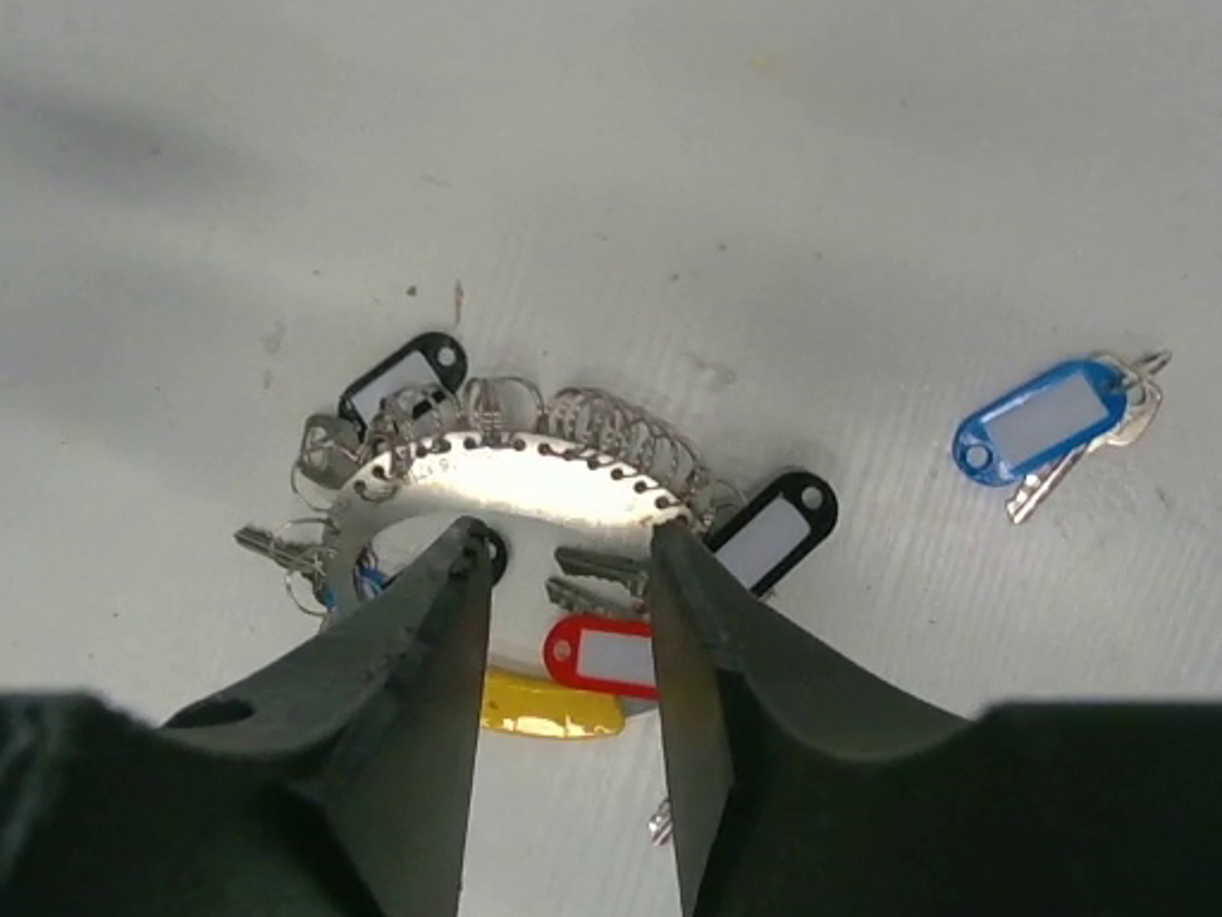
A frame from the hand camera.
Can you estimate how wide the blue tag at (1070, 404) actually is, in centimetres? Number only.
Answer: 2.1
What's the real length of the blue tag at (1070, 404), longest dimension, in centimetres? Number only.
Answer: 5.1
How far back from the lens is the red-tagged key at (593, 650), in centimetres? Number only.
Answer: 28.8
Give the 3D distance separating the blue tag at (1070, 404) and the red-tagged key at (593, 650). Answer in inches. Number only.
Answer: 6.2
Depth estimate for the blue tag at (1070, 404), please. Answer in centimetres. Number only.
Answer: 26.0
